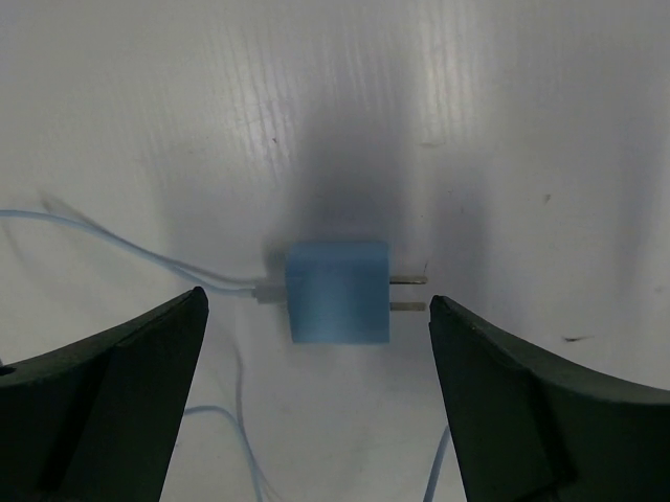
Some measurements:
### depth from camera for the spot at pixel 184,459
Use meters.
0.247 meters or so.

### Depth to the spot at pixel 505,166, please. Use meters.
Somewhere near 0.161 meters.

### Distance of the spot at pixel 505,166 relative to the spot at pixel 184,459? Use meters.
0.241 meters or so.

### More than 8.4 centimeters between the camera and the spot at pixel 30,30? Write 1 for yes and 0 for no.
1

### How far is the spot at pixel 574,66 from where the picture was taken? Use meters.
Somewhere near 0.145 meters.

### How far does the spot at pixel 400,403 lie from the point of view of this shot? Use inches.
8.3 inches.

